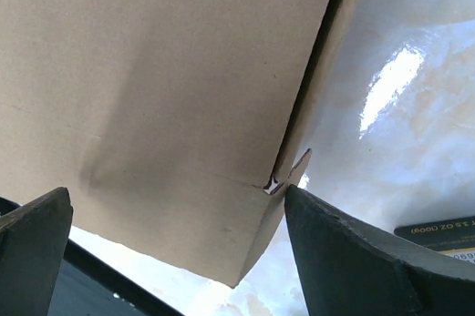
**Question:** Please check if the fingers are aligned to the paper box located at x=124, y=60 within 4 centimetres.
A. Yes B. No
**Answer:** B

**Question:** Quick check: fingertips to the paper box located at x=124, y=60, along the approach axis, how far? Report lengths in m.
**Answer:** 0.013 metres

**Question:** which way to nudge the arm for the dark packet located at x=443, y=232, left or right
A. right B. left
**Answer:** A

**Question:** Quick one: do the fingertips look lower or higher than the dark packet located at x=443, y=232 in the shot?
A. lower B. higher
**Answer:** B

